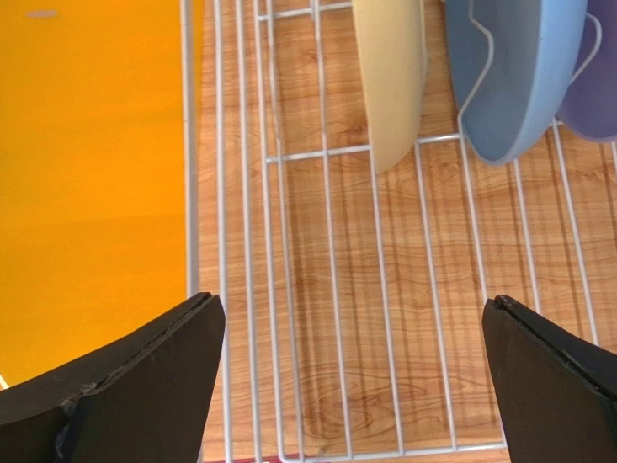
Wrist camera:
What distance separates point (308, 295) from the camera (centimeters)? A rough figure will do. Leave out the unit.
36
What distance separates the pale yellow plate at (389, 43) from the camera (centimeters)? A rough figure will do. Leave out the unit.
21
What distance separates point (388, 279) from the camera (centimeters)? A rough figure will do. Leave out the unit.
35
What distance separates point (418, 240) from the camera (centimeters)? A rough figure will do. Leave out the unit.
35
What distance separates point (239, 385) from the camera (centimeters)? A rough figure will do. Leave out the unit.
36
